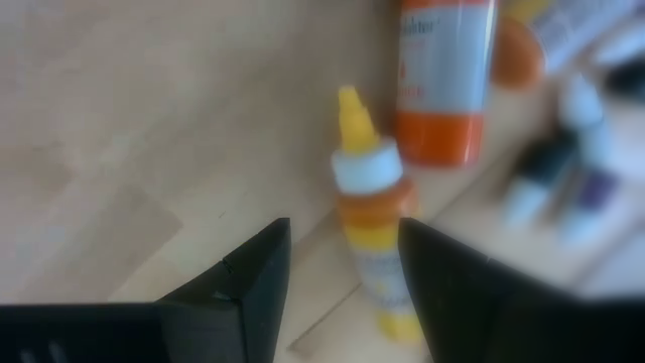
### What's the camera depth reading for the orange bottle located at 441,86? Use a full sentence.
Seen from the camera, the orange bottle located at 441,86 lies at a depth of 12.3 cm.

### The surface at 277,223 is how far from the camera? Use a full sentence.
The estimated depth of the surface at 277,223 from the camera is 10.1 cm.

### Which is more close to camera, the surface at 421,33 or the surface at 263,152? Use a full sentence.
In the depth comparison of the surface at 421,33 and the surface at 263,152, the closer one is the surface at 421,33.

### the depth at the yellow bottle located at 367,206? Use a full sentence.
The yellow bottle located at 367,206 sits 13.2 cm from the camera.

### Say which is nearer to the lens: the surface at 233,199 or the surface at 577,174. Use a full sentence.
In the depth comparison of the surface at 233,199 and the surface at 577,174, the closer one is the surface at 233,199.

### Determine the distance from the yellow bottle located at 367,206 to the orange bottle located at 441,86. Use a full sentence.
The Euclidean distance from the yellow bottle located at 367,206 to the orange bottle located at 441,86 measures 5.4 cm.

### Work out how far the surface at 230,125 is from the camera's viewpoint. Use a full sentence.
In this image, the depth of the surface at 230,125 is roughly 13.7 cm.

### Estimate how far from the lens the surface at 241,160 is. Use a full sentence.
Along the camera's viewing axis, the surface at 241,160 is 14.2 cm out.

